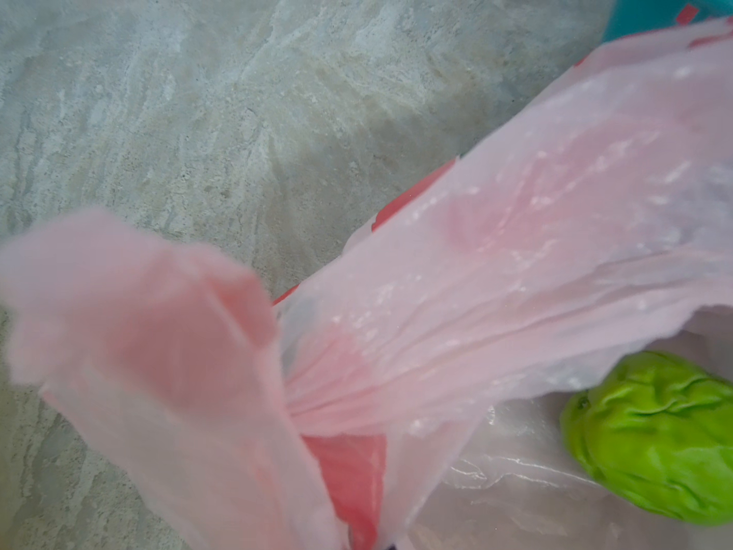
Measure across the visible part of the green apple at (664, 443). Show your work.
Actual span ≈ 6.3 cm
Edges: (634, 503), (702, 368)
Span in the image = sqrt((702 - 634)^2 + (503 - 368)^2) = 151 px
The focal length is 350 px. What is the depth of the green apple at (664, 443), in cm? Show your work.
Distance from the camera = focal length * actual span / span in the image = 350 * 6.3 / 151 = 14.6 cm
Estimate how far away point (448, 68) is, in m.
0.254
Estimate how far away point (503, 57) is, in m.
0.254
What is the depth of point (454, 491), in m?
0.191
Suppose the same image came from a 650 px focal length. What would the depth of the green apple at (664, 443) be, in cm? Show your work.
Distance from the camera = focal length * actual span / span in the image = 650 * 6.3 / 151 = 27.1 cm
